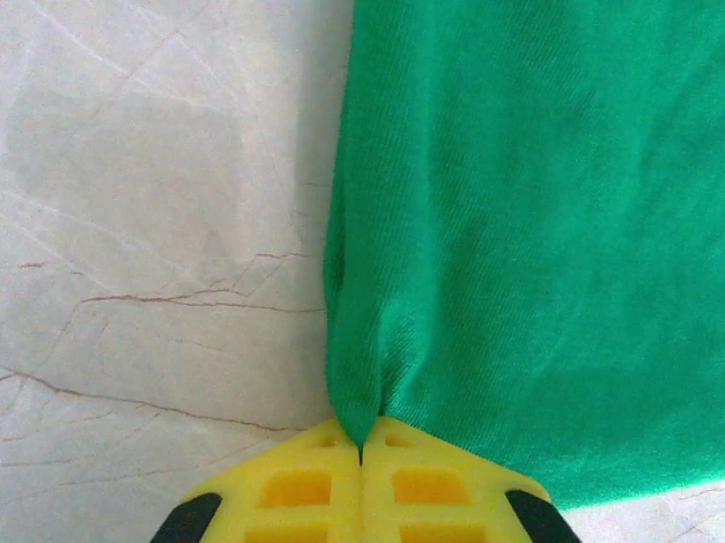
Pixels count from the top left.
How far from the camera would you say the limp dark green cloth t-shirt seen at <538, 224> is?
It's 0.101 m away.
Along the viewing direction, how far away is the point at <474, 248>?
Maybe 0.095 m.
How far away does the point at <648, 317> sit from the point where this was shot?
It's 0.125 m away.
Who's closer to the camera, the point at <471, 343> or the point at <103, 150>?
The nearer one is the point at <103, 150>.
quick q: the point at <385, 334> under 0.1 m from the cam? Answer yes or no.
yes
Looking at this photo, what's the depth of the point at <404, 332>?
The point at <404, 332> sits about 0.087 m away.
Between the limp dark green cloth t-shirt seen at <538, 224> and the point at <186, 460>, what's the distance?
Around 0.087 m.
